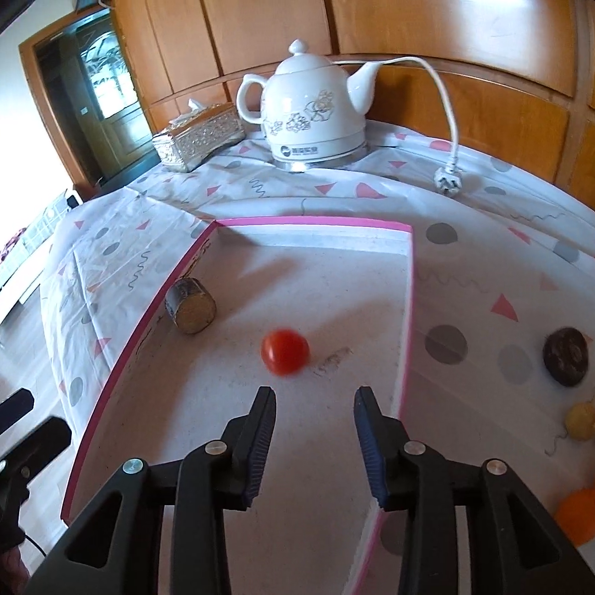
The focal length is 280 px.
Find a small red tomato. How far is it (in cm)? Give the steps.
Position in the image: (285, 351)
Edges: (261, 357), (309, 347)
Apparent span = √((309 − 261)² + (357 − 347)²) = 49 px
Physical span ≈ 2.9 cm
Distance from the camera = focal length × physical span / apparent span = 280 × 2.9 / 49 = 16.6 cm
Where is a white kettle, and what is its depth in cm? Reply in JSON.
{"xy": [311, 115], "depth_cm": 28.3}
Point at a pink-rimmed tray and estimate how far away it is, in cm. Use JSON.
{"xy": [405, 321], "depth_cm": 15.9}
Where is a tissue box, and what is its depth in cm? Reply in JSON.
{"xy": [199, 135], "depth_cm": 42.6}
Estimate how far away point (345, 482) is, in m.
0.130
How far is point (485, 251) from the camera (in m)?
0.213
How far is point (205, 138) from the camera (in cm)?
44.0
